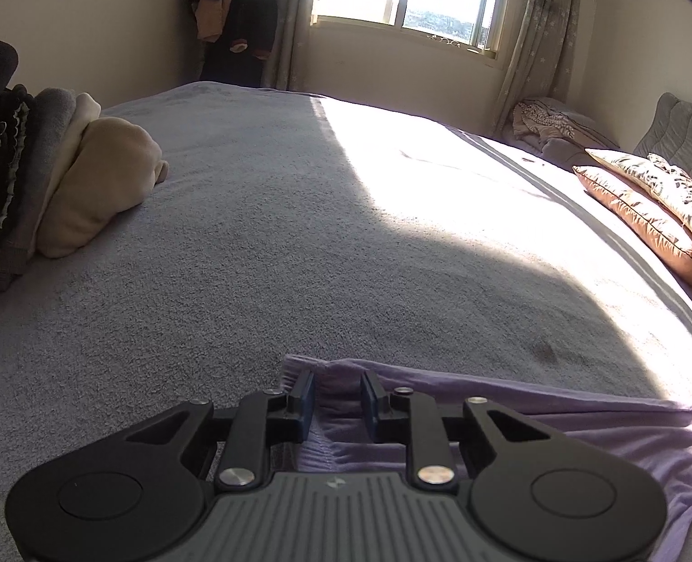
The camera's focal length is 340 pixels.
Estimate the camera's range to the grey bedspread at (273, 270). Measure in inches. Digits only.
10.1

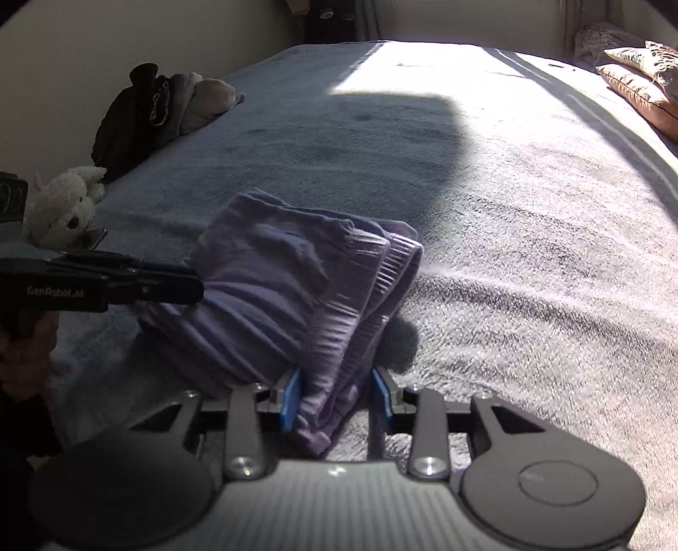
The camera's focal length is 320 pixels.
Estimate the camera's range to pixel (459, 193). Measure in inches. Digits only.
10.0

